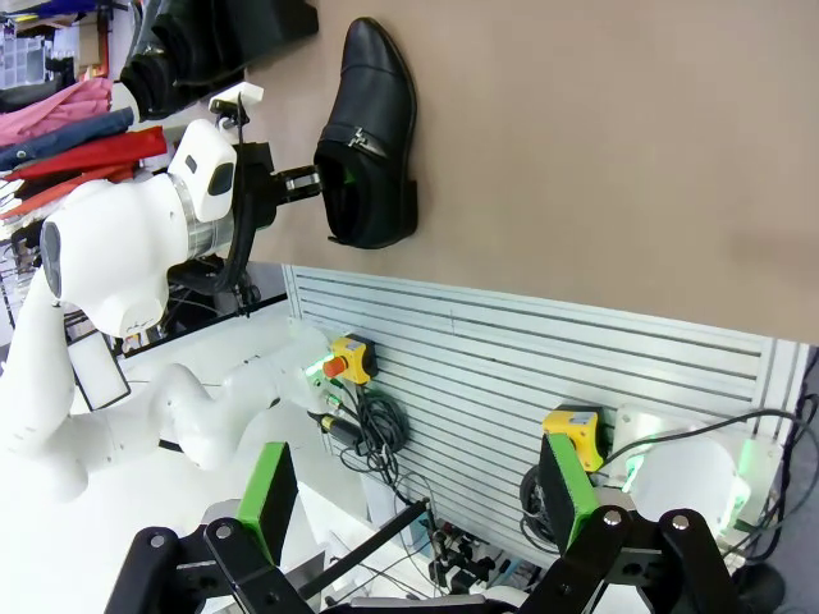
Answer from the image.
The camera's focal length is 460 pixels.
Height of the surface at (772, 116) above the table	0.000 m.
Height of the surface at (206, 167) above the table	0.248 m.
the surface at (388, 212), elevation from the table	0.059 m.
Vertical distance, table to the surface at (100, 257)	0.354 m.
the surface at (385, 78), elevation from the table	0.033 m.
